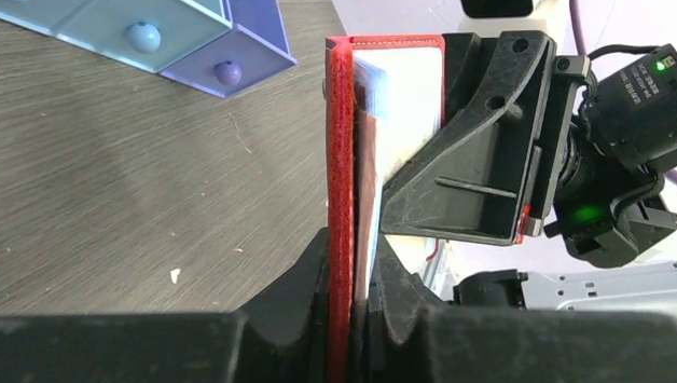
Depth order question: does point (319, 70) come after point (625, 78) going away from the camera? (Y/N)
Y
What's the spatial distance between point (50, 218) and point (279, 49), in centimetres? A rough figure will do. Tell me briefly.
Around 21 cm, point to point.
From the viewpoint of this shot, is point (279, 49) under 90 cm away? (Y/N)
Y
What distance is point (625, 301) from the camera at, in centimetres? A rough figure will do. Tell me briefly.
44 cm, roughly.
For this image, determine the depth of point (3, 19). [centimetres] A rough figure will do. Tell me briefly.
Close to 26 cm.
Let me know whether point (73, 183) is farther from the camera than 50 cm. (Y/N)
N
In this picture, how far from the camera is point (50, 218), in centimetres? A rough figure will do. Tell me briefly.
25 cm.
